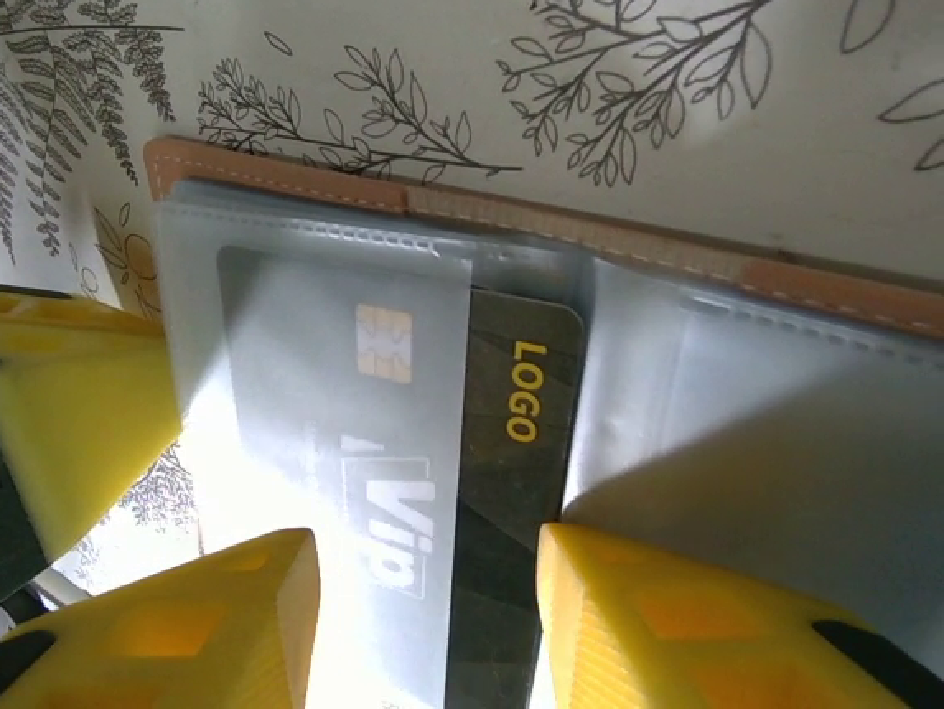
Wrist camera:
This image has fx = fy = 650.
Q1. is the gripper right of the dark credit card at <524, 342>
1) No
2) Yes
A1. 1

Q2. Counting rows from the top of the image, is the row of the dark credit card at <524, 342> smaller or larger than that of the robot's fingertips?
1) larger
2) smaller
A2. 2

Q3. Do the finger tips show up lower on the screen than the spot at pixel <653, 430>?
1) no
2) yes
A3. 2

